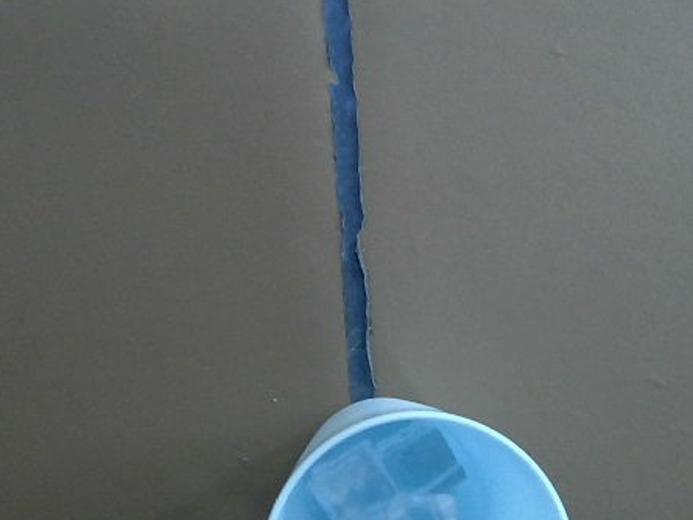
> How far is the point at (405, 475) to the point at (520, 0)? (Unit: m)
0.174
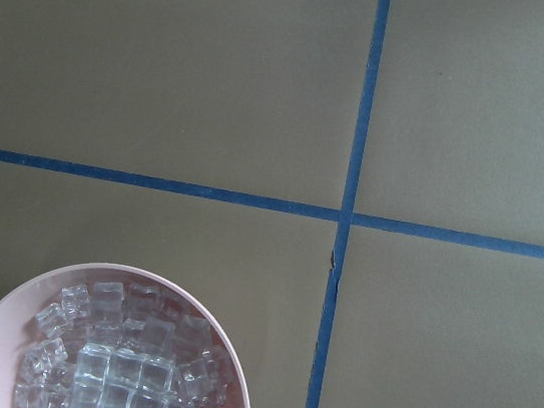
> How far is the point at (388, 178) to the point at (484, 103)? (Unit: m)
0.103
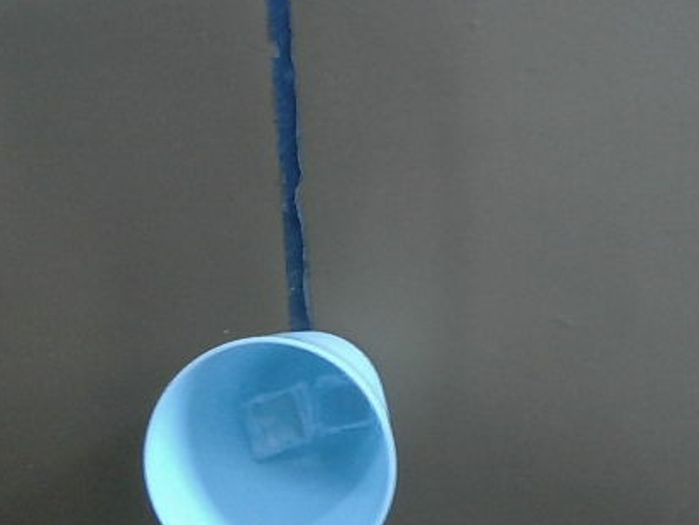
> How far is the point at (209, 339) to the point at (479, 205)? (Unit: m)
0.124
